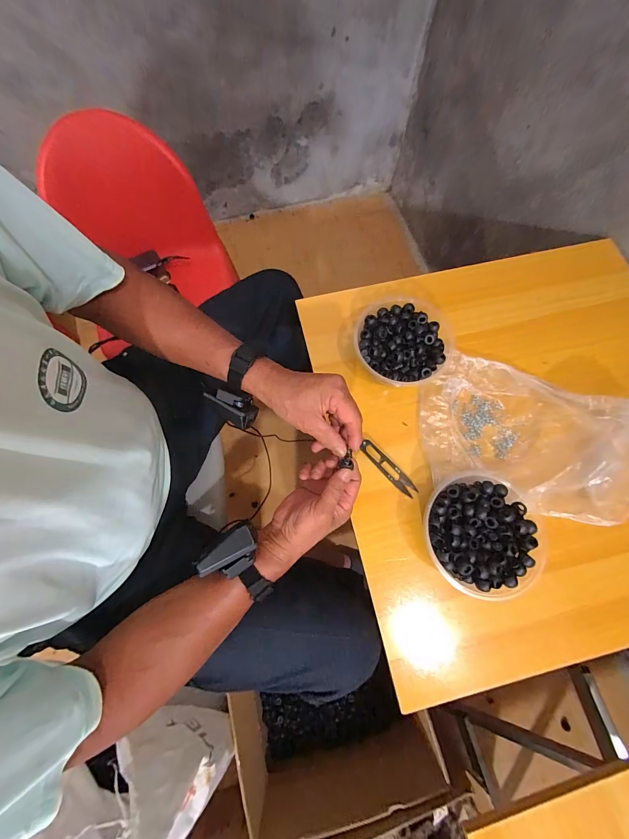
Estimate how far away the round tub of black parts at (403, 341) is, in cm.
47.7
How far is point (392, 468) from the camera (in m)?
0.438
